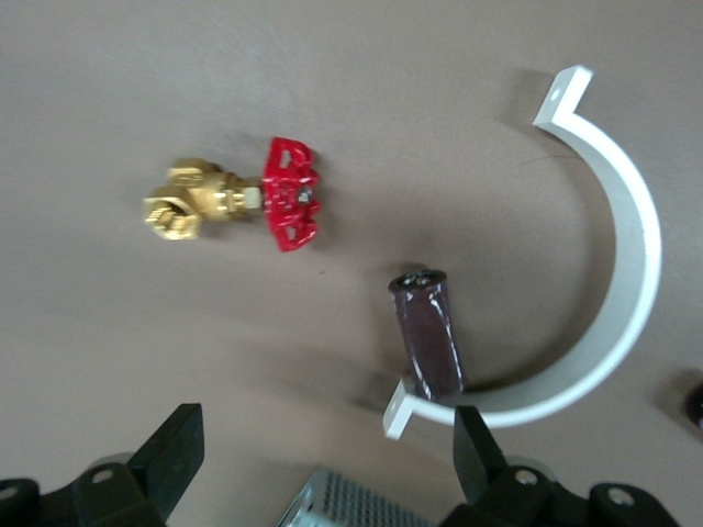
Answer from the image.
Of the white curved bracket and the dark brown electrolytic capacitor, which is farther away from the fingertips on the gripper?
The white curved bracket.

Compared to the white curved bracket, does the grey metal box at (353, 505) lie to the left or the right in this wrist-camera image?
Left.

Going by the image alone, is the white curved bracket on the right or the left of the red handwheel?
Right.

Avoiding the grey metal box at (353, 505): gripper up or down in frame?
Up.

